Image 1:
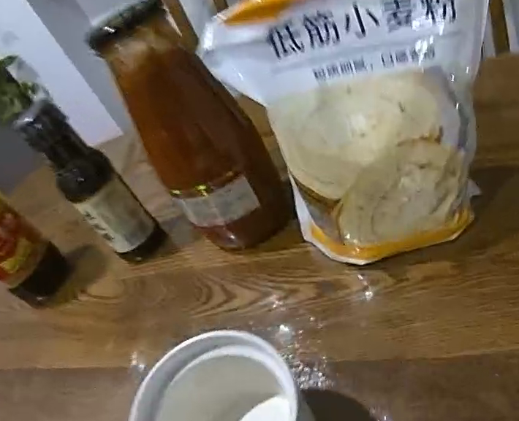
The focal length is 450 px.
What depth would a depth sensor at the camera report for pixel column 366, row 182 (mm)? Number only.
232

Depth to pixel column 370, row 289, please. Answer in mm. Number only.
268

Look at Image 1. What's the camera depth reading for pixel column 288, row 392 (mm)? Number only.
172

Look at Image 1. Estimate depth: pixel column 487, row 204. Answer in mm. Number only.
281

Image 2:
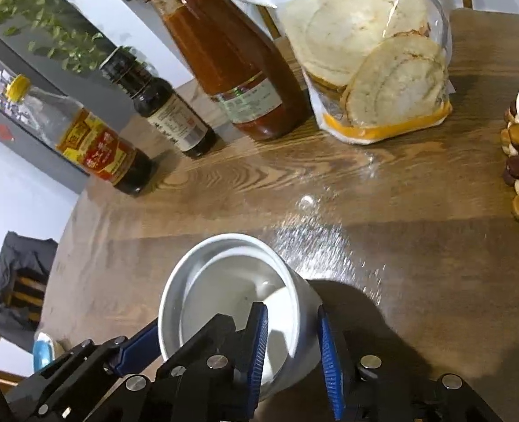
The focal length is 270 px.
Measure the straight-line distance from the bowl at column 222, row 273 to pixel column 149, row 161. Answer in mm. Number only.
269

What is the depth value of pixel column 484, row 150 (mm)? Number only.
142

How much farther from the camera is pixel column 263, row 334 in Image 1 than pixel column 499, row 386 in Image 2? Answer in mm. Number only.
197

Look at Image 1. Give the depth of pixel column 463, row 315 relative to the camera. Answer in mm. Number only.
231

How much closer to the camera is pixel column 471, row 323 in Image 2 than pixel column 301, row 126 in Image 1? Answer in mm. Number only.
120

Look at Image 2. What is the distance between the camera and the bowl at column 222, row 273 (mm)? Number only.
151

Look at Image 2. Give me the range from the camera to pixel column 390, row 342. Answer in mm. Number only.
125

